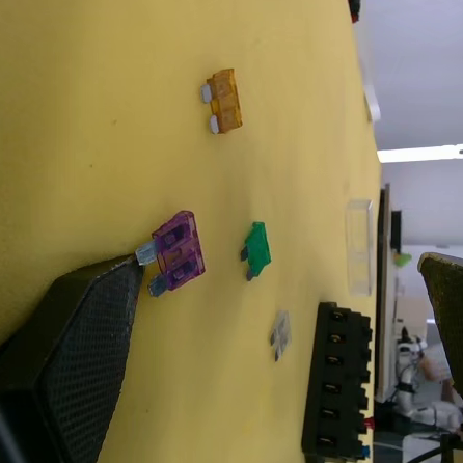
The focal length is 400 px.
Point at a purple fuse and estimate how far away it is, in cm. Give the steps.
Pixel: (178, 257)
Opposite edges: (161, 226), (183, 283)
Span in pixels = √((183 − 161)² + (283 − 226)²) = 61 px
True span ≈ 1.5 cm
Distance = focal length × true span / span in pixels = 400 × 1.5 / 61 = 9.8 cm
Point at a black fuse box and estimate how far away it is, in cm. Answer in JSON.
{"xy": [334, 389], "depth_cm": 24.0}
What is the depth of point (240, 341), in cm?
14.8
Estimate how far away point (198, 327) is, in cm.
12.0
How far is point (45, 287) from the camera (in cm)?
7.1
